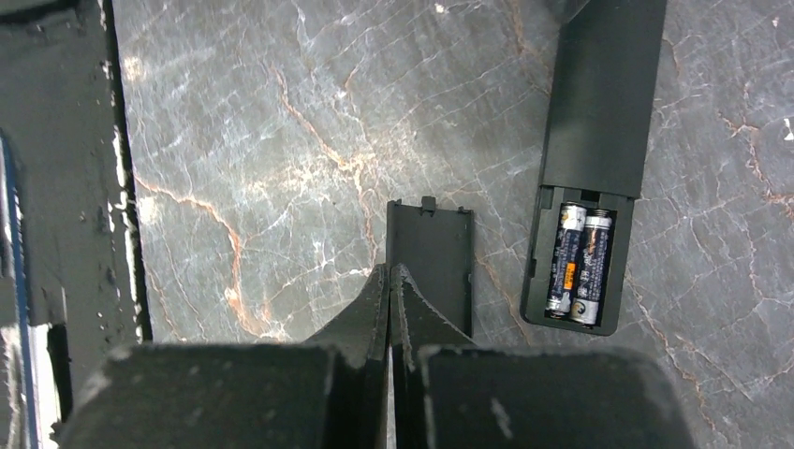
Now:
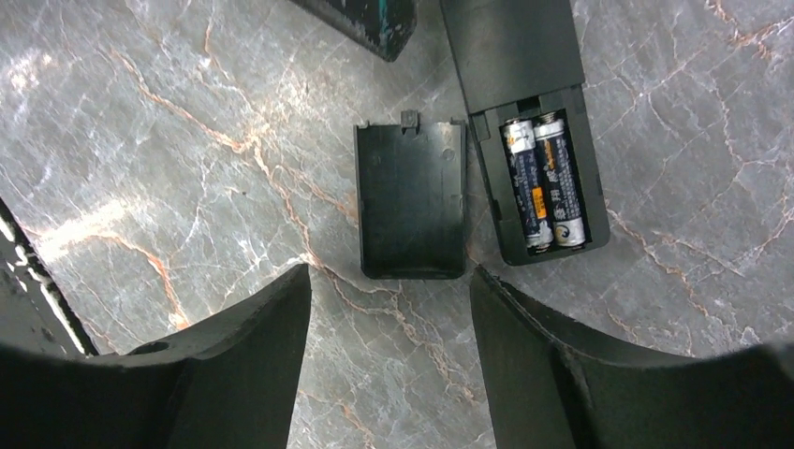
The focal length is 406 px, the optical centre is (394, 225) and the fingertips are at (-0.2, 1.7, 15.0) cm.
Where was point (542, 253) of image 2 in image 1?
[556, 319]
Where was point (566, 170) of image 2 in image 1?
[600, 259]
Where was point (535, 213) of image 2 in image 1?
[562, 283]
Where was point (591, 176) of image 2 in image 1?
[618, 271]
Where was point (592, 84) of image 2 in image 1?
[646, 198]
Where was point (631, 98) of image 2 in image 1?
[676, 218]
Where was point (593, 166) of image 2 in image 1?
[622, 264]
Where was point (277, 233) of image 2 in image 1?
[350, 244]
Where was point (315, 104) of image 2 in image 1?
[418, 149]
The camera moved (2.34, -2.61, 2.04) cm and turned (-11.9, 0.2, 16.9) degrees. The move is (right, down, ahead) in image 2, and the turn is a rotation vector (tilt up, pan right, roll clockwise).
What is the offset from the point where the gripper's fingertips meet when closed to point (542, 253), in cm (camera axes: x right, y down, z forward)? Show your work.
In image 1: (556, 319)
Lens distortion: small
Without the rotation = (556, 319) rotated by (11.9, -0.2, -16.9) degrees = (560, 184)
Parallax in y = 184 - 253 = -69 px
Pixels from centre = 184 - 225 = -41 px
Depth = (focal length × move down - pixels from centre × move ahead) / parallax = (406 × (-2.61) - (-41) × 2.04) / (-69) = (-1059.66 - (-83.64)) / (-69) = -976.02 / (-69) = 14.1 cm
Right of the camera = (x - centre x) × depth / focal length = (542 - 394) × 14.1 / 406 = 5.1 cm
Down from the camera = (y - centre y) × depth / focal length = (253 - 225) × 14.1 / 406 = 1.0 cm
From the fingertips = (right, down, depth) - fingertips = (5.1, 1.0, 14.1) - (-0.2, 1.7, 15.0) = (5.3, -0.7, -0.9) cm
Between the fingers? no
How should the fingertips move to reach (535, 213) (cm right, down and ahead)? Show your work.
In image 1: (562, 283)
Lens distortion: small
Without the rotation = (562, 283) rotated by (11.9, -0.2, -16.9) degrees = (558, 148)
Parallax in y = 148 - 213 = -65 px
Pixels from centre = 148 - 225 = -77 px
Depth = (focal length × move down - pixels from centre × move ahead) / parallax = (406 × (-2.61) - (-77) × 2.04) / (-65) = (-1059.66 - (-157.08)) / (-65) = -902.58 / (-65) = 13.9 cm
Right of the camera = (x - centre x) × depth / focal length = (535 - 394) × 13.9 / 406 = 4.8 cm
Down from the camera = (y - centre y) × depth / focal length = (213 - 225) × 13.9 / 406 = -0.4 cm
From the fingertips = (right, down, depth) - fingertips = (4.8, -0.4, 13.9) - (-0.2, 1.7, 15.0) = (5.0, -2.1, -1.1) cm
Between the fingers? no
